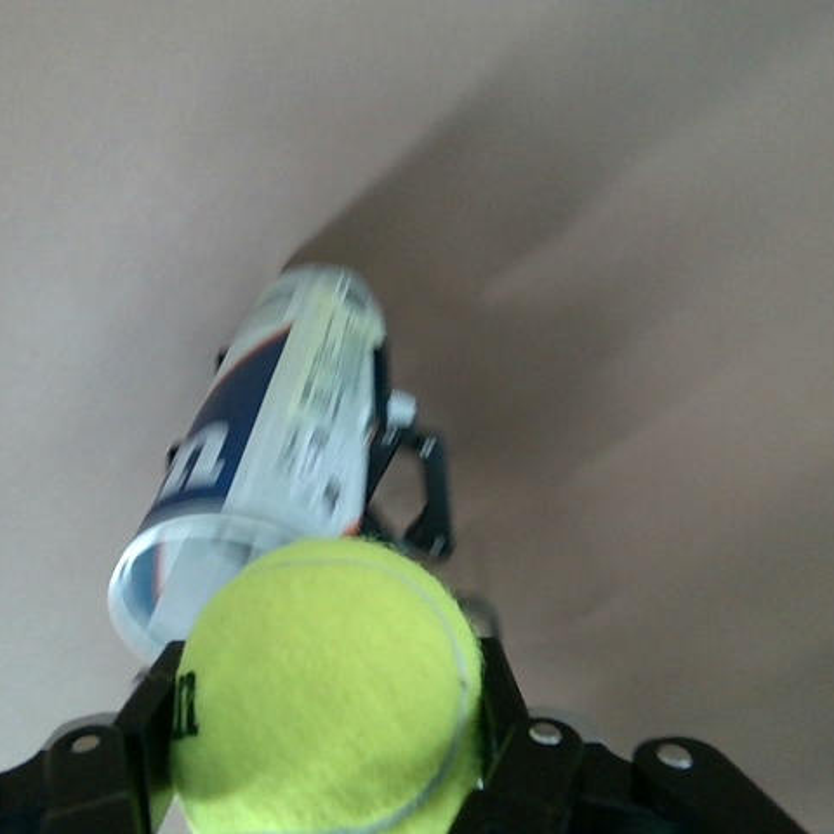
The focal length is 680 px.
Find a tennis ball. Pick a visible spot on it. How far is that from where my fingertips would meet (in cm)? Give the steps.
Where the fingertips would meet: at (333, 664), depth ≈ 16.4 cm
Tennis ball: at (329, 676), depth ≈ 12.3 cm
Ahead = object depth - fingertip depth = 12.3 - 16.4 = -4.1 cm
Right of the fingertips ≈ 0.2 cm
Down from the fingertips ≈ -1.3 cm
Distance = sqrt(ahead^2 + right^2 + down^2) = sqrt((-4.1)^2 + 0.2^2 + (-1.3)^2) = 4.3 cm
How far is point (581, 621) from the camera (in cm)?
52.2
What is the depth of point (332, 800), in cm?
11.6
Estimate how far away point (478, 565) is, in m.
0.494
